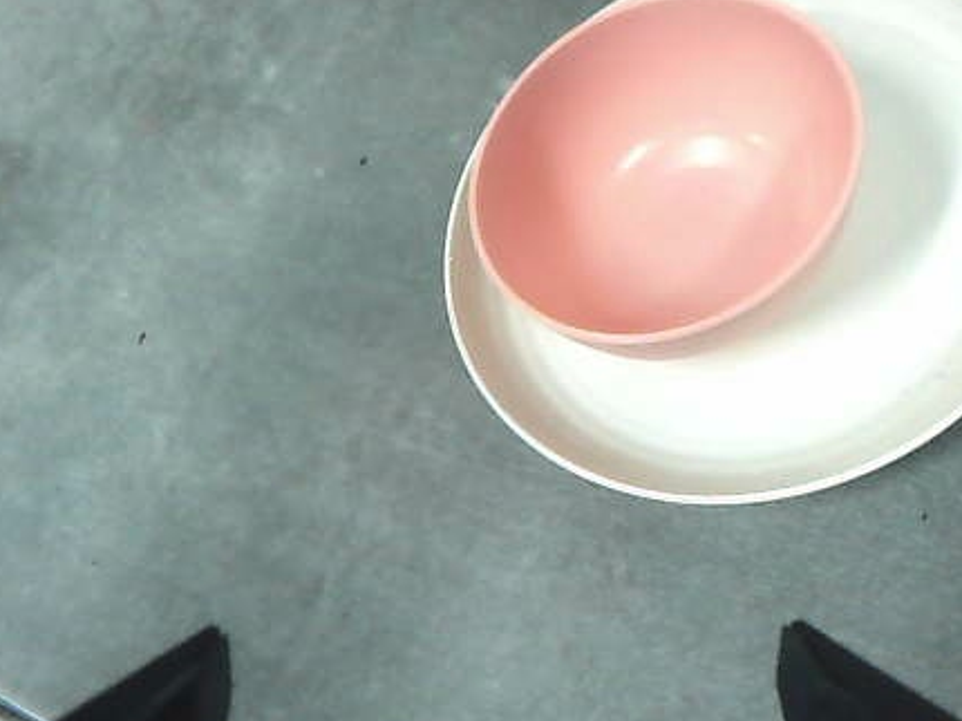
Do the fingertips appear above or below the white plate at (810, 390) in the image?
below

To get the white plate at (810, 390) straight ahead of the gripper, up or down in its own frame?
down

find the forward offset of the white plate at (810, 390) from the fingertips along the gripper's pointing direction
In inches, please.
7.8

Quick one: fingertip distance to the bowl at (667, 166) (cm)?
28.8

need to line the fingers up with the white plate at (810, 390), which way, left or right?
right

